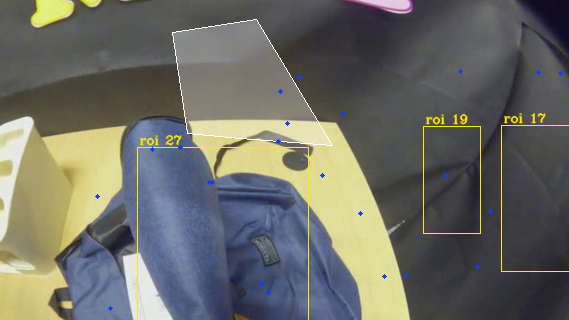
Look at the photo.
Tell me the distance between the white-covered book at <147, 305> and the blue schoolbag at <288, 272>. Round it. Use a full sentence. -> A string stretched from the white-covered book at <147, 305> to the blue schoolbag at <288, 272> would measure 19 centimeters.
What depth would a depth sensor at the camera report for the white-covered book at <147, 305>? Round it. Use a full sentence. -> From where the picture was taken, the white-covered book at <147, 305> is about 24 centimeters away.
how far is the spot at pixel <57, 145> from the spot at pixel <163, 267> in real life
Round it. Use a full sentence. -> The segment joining the spot at pixel <163, 267> and the spot at pixel <57, 145> has a length of 65 centimeters.
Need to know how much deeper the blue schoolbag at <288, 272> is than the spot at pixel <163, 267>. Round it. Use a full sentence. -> Along the optical axis, the blue schoolbag at <288, 272> is offset behind the spot at pixel <163, 267> by 22 centimeters.
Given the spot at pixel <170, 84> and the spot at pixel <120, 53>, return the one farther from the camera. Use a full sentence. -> Between the spot at pixel <170, 84> and the spot at pixel <120, 53>, the greater distance from the camera belongs to the spot at pixel <170, 84>.
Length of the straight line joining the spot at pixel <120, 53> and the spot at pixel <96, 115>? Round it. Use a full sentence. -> The distance separating the spot at pixel <120, 53> and the spot at pixel <96, 115> is roughly 20 centimeters.
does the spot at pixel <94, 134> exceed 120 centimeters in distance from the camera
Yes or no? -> No
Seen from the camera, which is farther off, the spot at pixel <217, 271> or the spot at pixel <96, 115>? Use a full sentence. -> In this photo, of the spot at pixel <217, 271> and the spot at pixel <96, 115>, the more distant one is the spot at pixel <96, 115>.
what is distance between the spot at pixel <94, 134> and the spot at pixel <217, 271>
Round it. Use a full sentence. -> As the crow flies, the spot at pixel <94, 134> to the spot at pixel <217, 271> is 62 centimeters.
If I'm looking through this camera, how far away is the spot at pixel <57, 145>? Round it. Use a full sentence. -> The spot at pixel <57, 145> lies at roughly 49 centimeters from the camera.
